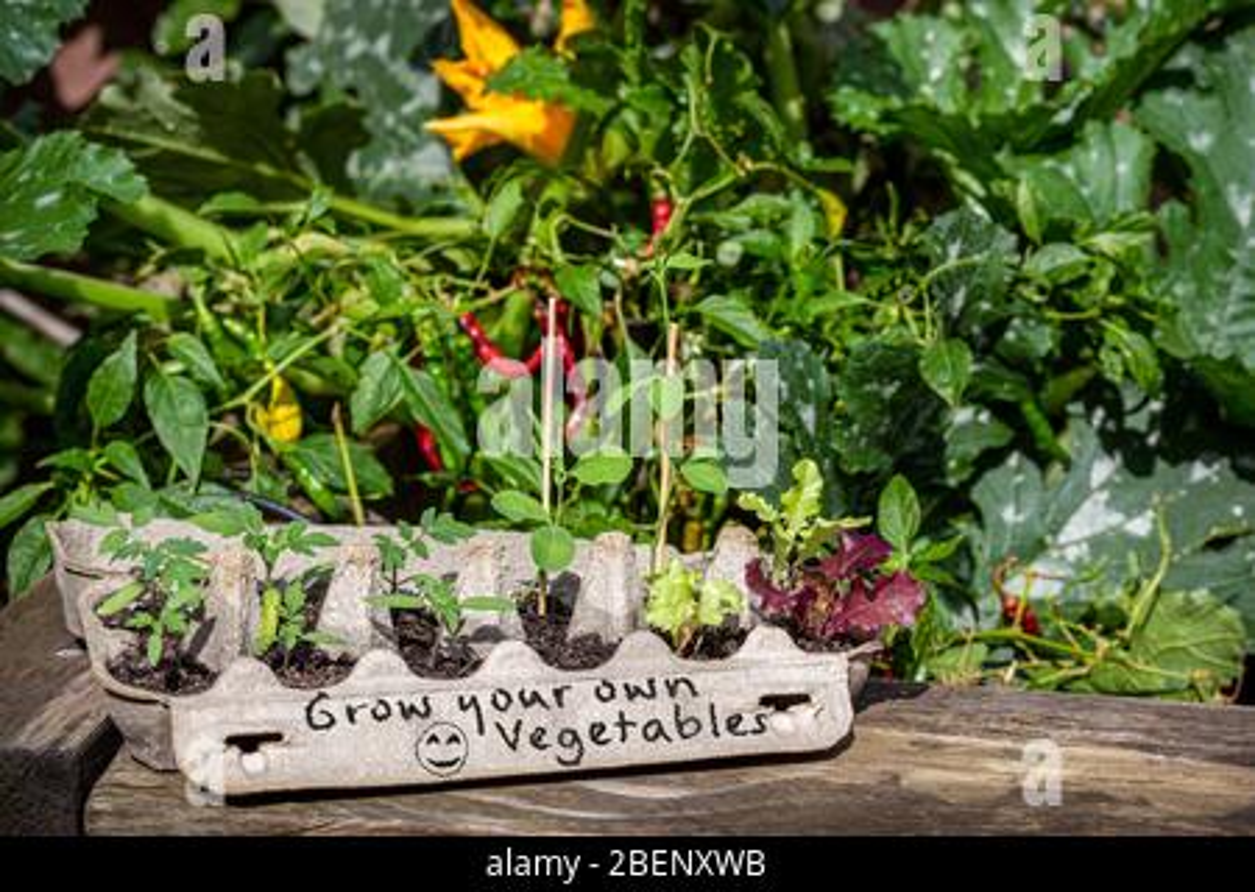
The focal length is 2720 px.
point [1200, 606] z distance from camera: 1.310 m
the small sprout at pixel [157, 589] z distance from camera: 1.088 m
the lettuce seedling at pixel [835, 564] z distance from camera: 1.080 m
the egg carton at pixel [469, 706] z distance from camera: 1.029 m
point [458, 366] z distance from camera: 1.306 m
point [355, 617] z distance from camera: 1.073 m
